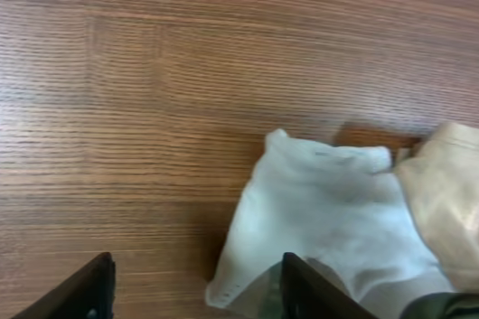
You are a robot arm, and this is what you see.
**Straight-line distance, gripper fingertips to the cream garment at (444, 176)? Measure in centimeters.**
It's 17.5 centimetres.

